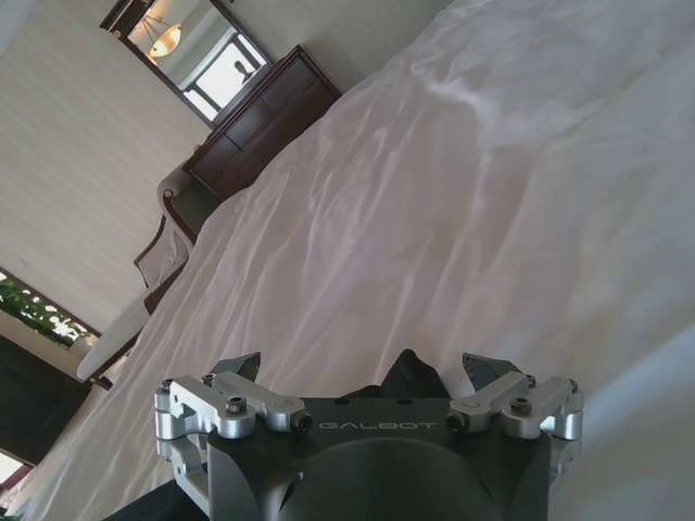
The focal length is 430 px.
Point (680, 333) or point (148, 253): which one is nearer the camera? point (680, 333)
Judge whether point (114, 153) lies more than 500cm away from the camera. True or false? false
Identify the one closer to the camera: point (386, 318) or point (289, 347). point (386, 318)
